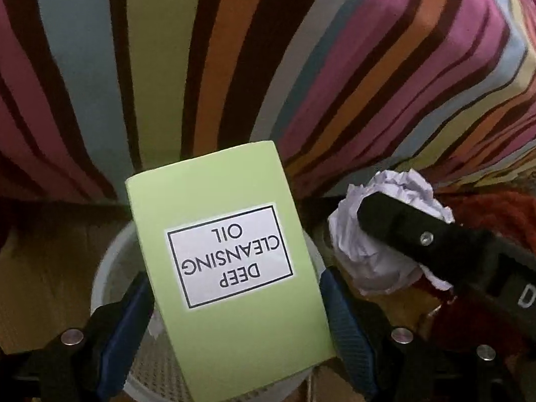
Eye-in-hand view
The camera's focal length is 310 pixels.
The light green box less wide than 7.7 centimetres?
(1) Yes
(2) No
Answer: (1) Yes
How far do you reckon the light green box near <218, 225> is from the striped multicolour cover near <54, 37>?
(1) 7 centimetres
(2) 4 centimetres
(3) 11 centimetres
Answer: (3) 11 centimetres
